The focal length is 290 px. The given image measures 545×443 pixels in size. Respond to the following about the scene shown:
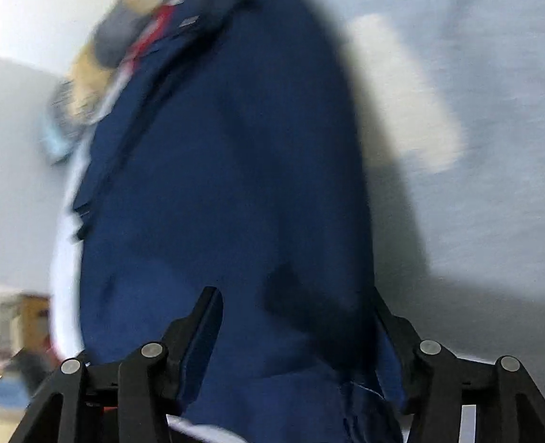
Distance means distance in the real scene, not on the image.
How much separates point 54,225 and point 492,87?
128.4cm

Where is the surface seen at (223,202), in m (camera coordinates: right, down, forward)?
(-0.034, -0.013, 0.197)

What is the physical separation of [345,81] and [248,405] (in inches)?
8.33

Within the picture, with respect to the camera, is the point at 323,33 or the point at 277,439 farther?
the point at 323,33

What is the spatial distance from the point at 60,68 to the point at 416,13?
1.581 meters

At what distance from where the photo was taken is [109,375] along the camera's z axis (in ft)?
0.228

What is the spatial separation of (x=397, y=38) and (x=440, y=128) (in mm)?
69

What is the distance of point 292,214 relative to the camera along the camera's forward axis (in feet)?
0.516

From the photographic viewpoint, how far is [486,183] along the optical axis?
0.101 meters

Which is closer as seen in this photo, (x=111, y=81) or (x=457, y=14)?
(x=457, y=14)

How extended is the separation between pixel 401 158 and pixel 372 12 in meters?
0.114

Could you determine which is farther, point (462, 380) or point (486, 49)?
point (486, 49)

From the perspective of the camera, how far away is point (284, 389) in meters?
0.146

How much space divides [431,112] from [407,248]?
0.068 meters

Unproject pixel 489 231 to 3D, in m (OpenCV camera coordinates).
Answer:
(0.091, 0.004, 0.098)

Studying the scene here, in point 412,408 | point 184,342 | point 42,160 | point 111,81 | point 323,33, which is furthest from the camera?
point 42,160

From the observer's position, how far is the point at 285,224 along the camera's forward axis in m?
0.159

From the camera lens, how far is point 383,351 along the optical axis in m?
0.086

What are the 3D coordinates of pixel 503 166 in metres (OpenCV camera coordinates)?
(0.099, -0.023, 0.096)

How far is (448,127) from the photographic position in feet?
0.378

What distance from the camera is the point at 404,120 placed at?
13.2 cm

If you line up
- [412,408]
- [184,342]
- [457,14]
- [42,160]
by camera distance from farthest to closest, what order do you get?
[42,160] → [457,14] → [184,342] → [412,408]

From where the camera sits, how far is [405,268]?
0.122 metres
